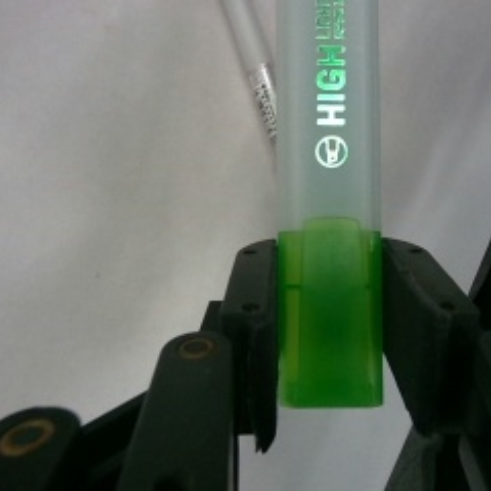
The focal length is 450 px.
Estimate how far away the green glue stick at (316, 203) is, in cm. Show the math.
True span ≈ 1.9 cm
Opposite edges: (281, 204), (380, 202)
Span in the image = sqrt((380 - 281)^2 + (204 - 202)^2) = 99 px
Distance from the camera = focal length * true span / span in the image = 450 * 1.9 / 99 = 8.6 cm
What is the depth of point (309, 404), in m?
0.09
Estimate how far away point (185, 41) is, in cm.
17.4
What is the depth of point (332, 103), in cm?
8.8
